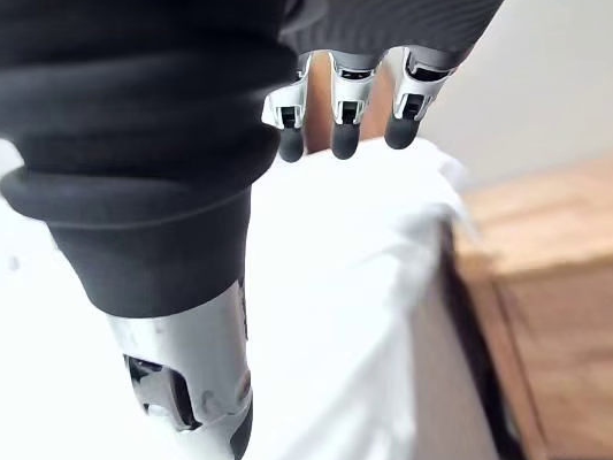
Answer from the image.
**Which one's further back, the spot at pixel (236, 450) or the wooden bedside cabinet near (585, 319)?**
the wooden bedside cabinet near (585, 319)

**Given the spot at pixel (595, 347) and the spot at pixel (204, 321), return the one farther from the camera.**
the spot at pixel (595, 347)

**Identify the one closer to the camera: the spot at pixel (194, 447) or the spot at pixel (530, 335).**
the spot at pixel (194, 447)

**How far off is the spot at pixel (530, 335) from the wooden bedside cabinet near (585, 319)? Round it.**
about 3 inches

**the depth at the spot at pixel (416, 1)? Round it.**
about 3 inches

